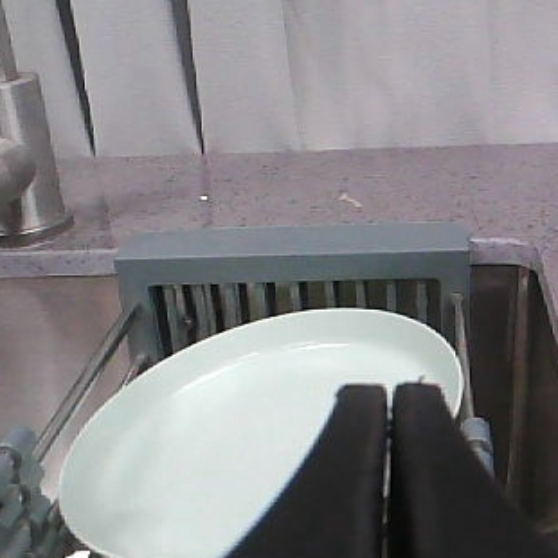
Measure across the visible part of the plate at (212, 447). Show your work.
True size ≈ 18.2 cm
Edge pixels: (76, 534), (412, 321)
Size in the image = √((412 − 76)² + (534 − 321)²) = 398 px
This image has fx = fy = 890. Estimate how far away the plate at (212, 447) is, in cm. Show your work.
Depth = focal length × true size ÷ size in the image = 890 × 18.2 ÷ 398 = 40.7 cm
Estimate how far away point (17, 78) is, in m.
0.505
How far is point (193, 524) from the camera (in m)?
0.372
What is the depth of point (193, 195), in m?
0.584
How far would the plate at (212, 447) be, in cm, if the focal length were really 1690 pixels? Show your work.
Depth = focal length × true size ÷ size in the image = 1690 × 18.2 ÷ 398 = 77.3 cm
